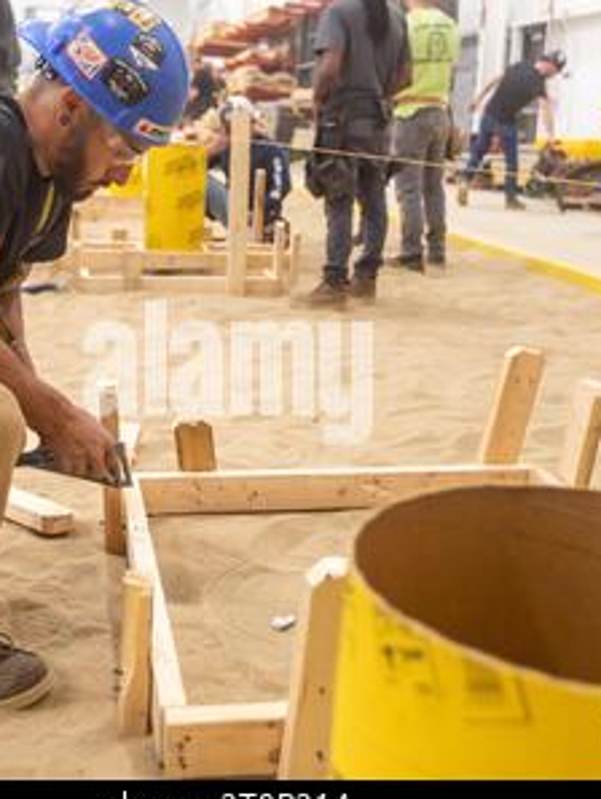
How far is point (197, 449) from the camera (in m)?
3.029
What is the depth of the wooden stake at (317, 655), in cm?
148.4
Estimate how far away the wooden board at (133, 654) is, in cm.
191.4
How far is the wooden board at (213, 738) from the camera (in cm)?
183.8
